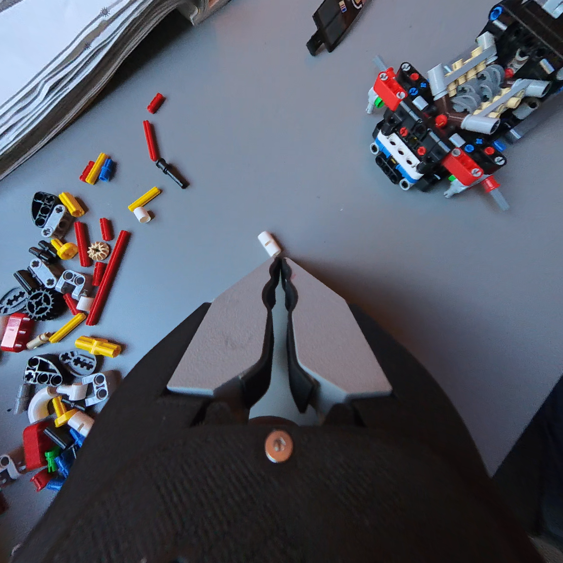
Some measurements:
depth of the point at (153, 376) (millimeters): 68
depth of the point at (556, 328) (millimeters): 146
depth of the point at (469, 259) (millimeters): 154
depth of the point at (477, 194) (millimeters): 161
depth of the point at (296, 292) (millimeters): 101
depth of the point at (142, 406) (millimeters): 61
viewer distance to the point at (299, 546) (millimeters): 38
